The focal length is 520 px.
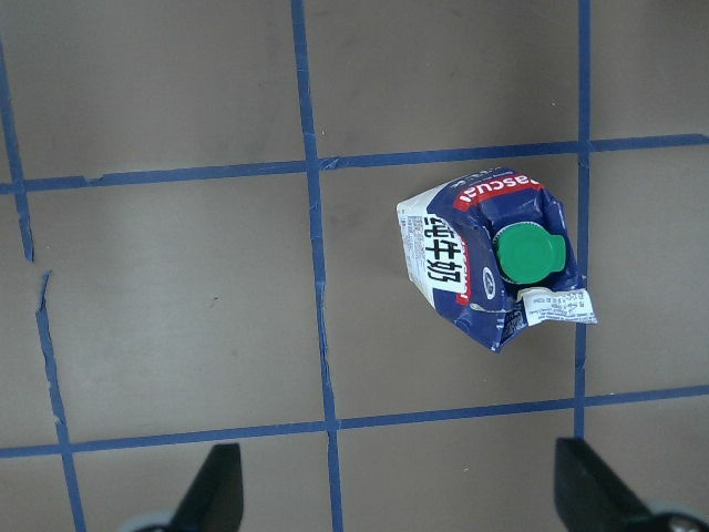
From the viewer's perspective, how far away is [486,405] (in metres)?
0.49

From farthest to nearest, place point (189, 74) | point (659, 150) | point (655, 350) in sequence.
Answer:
point (655, 350)
point (659, 150)
point (189, 74)

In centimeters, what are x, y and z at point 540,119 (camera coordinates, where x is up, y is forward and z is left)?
(12.7, 44.5, -15.8)

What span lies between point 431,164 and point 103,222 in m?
0.28

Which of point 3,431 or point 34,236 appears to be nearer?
point 34,236

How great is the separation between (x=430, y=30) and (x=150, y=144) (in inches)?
9.91

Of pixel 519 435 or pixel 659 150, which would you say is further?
pixel 519 435

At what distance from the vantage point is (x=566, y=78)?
0.44 metres

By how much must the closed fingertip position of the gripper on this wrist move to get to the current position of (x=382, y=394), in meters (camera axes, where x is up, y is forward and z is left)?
(-0.062, 0.322, -0.013)

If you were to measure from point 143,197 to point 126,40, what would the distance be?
12.6 centimetres

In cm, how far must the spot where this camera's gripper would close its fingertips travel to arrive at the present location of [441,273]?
19.3

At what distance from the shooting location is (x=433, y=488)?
50.3 centimetres

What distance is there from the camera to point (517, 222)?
0.28m

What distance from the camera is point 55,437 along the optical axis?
47.2cm

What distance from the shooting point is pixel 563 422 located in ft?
1.64

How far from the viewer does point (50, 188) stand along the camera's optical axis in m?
0.43

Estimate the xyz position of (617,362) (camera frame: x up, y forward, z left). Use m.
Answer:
(-0.092, 0.490, -0.248)

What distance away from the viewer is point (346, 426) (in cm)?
48.6

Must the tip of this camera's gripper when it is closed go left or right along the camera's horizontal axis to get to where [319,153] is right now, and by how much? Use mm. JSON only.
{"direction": "left", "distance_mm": 43}

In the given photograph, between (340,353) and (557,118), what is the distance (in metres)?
0.28

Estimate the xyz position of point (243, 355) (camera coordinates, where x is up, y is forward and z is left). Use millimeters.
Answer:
(-81, 468, 103)

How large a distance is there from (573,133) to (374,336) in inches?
9.84

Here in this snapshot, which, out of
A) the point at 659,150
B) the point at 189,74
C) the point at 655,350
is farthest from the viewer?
the point at 655,350

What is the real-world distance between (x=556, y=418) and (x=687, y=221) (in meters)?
0.22

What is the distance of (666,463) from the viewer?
0.51 meters

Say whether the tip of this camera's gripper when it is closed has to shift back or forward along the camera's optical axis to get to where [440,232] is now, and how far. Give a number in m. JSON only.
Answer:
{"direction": "forward", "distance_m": 0.176}
